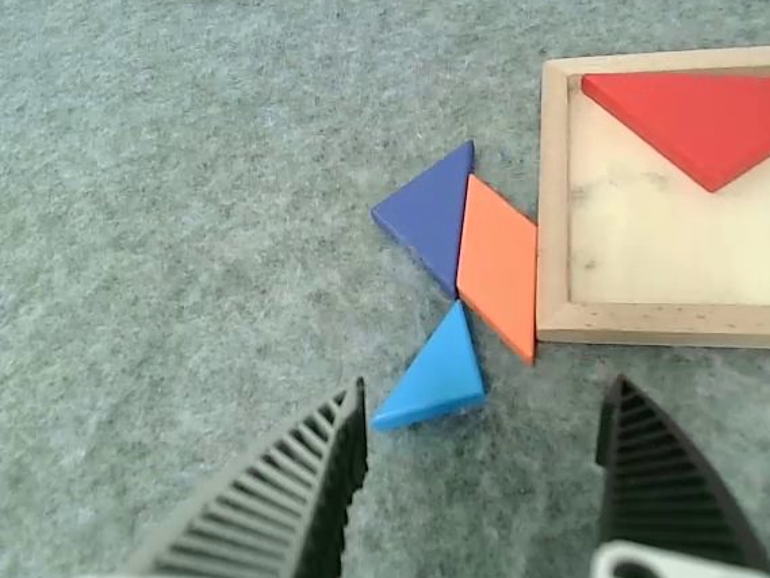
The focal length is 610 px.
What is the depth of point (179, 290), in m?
0.224
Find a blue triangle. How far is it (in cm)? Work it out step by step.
Position in the image: (433, 375)
Edges: (412, 361), (472, 405)
Span in pixels = √((472 − 412)² + (405 − 361)²) = 74 px
True span ≈ 2.2 cm
Depth = focal length × true span ÷ span in pixels = 610 × 2.2 ÷ 74 = 18.1 cm
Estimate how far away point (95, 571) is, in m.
0.179
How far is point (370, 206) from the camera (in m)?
0.228
